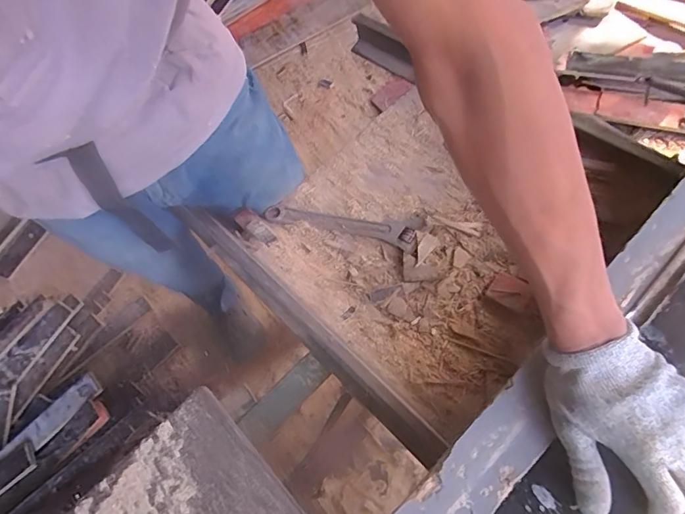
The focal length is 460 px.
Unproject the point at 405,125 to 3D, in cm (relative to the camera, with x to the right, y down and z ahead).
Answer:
(10.8, -22.2, 78.3)

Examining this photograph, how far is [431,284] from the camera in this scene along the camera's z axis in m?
0.617

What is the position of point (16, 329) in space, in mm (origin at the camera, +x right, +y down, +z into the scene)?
(-1007, 224, 1425)

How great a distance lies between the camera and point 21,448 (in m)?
1.141

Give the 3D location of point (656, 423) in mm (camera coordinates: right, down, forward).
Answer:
(237, 126, 349)

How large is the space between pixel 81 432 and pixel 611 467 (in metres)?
1.158

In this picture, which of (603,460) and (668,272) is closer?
(603,460)

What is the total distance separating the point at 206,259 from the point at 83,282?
88.6 cm

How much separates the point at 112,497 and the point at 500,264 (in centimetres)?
53.9

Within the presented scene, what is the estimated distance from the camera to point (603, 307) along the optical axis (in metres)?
0.363

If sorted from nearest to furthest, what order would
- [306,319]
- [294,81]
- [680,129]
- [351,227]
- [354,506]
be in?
[306,319], [351,227], [354,506], [680,129], [294,81]

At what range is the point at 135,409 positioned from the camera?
114.3 cm

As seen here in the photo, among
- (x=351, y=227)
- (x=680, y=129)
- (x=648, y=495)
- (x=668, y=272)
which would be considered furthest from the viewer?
(x=680, y=129)

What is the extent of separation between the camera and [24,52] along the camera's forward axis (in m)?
0.212

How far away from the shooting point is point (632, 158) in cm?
63.9

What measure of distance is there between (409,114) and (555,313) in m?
0.521

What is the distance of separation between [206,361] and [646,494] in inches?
46.36

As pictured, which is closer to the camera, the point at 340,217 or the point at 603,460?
the point at 603,460

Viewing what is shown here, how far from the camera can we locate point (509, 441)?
401 millimetres

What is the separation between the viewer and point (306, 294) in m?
0.634

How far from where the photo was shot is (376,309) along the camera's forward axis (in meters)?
0.610

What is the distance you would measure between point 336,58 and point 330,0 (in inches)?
13.31

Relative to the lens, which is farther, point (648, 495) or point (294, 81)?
point (294, 81)
